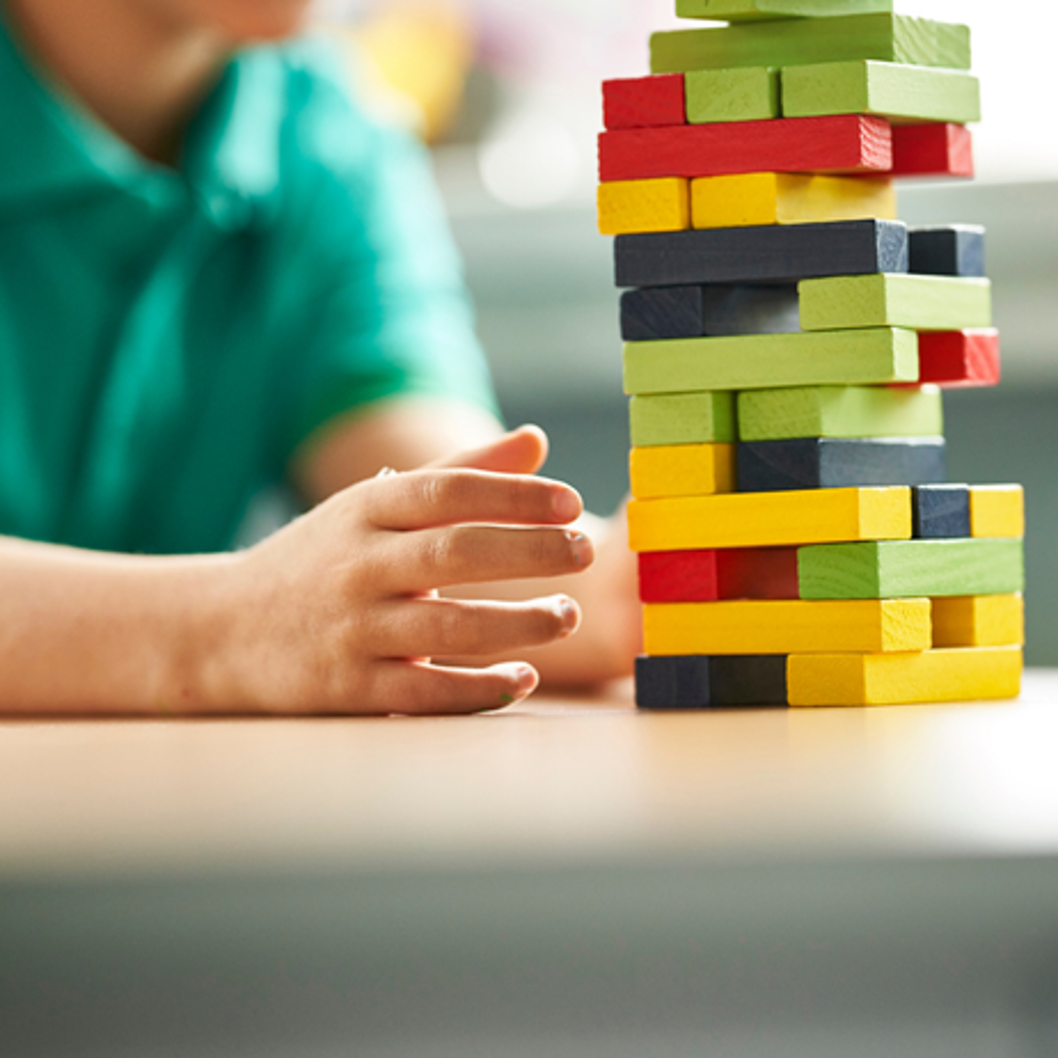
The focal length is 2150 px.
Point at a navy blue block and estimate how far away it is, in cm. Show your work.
Location: (839, 463)
Opposite edges: (738, 466), (944, 461)
Apparent span = sqrt((944 - 738)**2 + (466 - 461)**2) = 206 px
True span ~ 4.9 cm
Depth = focal length * true span / apparent span = 2150 * 4.9 / 206 = 51.1 cm
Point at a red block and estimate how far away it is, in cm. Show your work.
Location: (747, 147)
Opposite edges: (598, 156), (891, 140)
Apparent span = sqrt((891 - 598)**2 + (156 - 140)**2) = 293 px
True span ~ 6.9 cm
Depth = focal length * true span / apparent span = 2150 * 6.9 / 293 = 50.6 cm
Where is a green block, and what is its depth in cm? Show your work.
Location: (814, 44)
Opposite edges: (651, 49), (967, 40)
Apparent span = sqrt((967 - 651)**2 + (49 - 40)**2) = 316 px
True span ~ 7.5 cm
Depth = focal length * true span / apparent span = 2150 * 7.5 / 316 = 51.0 cm
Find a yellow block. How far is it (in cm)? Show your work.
Location: (786, 626)
Opposite edges: (644, 630), (928, 624)
Apparent span = sqrt((928 - 644)**2 + (630 - 624)**2) = 284 px
True span ~ 6.7 cm
Depth = focal length * true span / apparent span = 2150 * 6.7 / 284 = 50.7 cm
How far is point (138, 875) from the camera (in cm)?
33.4
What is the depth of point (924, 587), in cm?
51.0
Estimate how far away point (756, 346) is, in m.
0.505
